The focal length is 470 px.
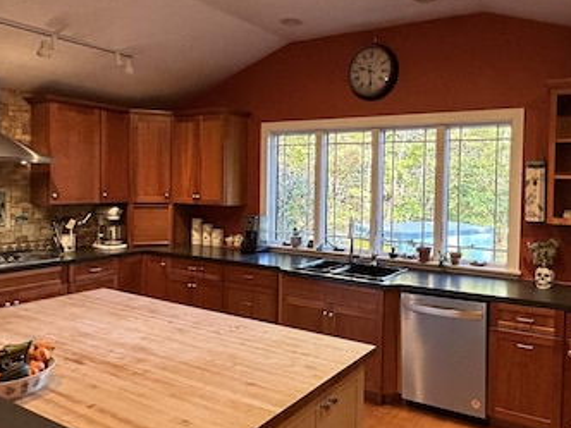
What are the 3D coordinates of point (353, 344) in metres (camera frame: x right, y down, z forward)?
(0.31, 0.56, 2.03)

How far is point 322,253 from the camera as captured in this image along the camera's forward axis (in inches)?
175

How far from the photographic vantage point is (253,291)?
13.8 ft

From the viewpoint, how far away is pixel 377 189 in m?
4.08

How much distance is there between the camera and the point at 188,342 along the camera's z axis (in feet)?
6.90

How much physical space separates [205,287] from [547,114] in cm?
332

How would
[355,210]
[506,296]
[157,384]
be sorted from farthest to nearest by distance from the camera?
[355,210], [506,296], [157,384]

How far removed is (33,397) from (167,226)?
148 inches

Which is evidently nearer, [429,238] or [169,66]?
[429,238]

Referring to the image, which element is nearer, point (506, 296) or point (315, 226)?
point (506, 296)

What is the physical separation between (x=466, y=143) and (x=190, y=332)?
254cm

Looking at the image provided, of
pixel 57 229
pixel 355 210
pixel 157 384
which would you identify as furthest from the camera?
pixel 57 229

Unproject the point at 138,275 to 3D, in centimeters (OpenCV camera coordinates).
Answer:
(-141, 61, 510)

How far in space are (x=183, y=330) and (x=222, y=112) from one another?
306 centimetres

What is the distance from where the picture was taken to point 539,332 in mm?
2669

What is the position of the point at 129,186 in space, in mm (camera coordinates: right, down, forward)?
(-1540, -301, 5238)

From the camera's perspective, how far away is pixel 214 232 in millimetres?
5291

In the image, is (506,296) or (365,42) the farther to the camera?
(365,42)

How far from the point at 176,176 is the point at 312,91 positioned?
179cm

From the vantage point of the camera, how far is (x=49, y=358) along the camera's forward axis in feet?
5.79

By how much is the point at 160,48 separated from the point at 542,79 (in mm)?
3221

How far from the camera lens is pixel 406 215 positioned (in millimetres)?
3915

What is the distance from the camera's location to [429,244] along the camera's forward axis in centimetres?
380
